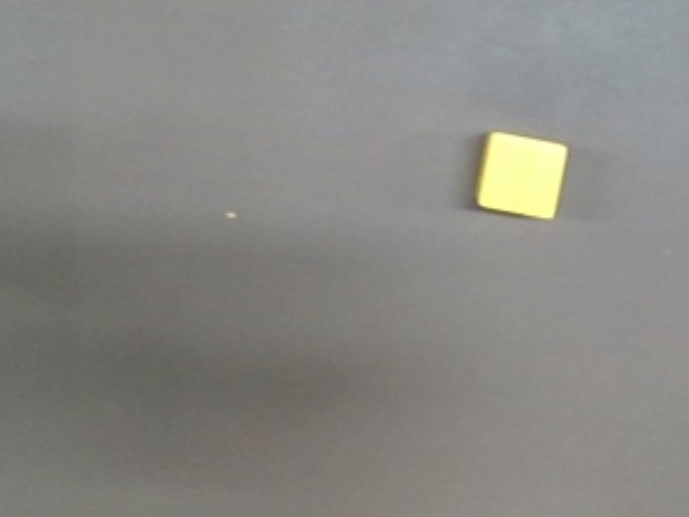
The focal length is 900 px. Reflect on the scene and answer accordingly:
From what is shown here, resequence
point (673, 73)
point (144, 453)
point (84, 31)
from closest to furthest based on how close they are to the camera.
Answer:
point (673, 73) < point (84, 31) < point (144, 453)

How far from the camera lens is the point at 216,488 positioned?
67.8 centimetres

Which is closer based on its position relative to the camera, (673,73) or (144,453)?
(673,73)

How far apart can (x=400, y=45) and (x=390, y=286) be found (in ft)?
0.550

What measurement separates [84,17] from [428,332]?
32.0 centimetres

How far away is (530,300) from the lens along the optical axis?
63.1 cm

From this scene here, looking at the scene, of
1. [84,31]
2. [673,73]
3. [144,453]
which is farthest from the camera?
[144,453]

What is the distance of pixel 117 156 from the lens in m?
0.647

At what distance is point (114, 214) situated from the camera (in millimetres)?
654

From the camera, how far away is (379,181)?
0.630 meters

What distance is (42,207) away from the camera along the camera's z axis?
65.9cm

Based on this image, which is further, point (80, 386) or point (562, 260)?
point (80, 386)

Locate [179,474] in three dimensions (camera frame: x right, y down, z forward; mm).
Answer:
(-119, 159, 679)

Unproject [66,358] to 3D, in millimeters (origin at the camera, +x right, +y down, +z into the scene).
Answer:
(-198, 72, 674)

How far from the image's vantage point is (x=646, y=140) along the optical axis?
60.4 cm

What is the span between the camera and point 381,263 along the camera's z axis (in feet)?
2.094

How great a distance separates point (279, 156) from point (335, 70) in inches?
2.78

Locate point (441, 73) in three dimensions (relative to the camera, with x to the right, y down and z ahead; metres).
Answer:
(0.067, -0.127, 0.614)

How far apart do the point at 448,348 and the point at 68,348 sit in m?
0.273

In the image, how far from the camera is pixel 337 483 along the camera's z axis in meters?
0.667

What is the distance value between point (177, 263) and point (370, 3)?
0.741 feet
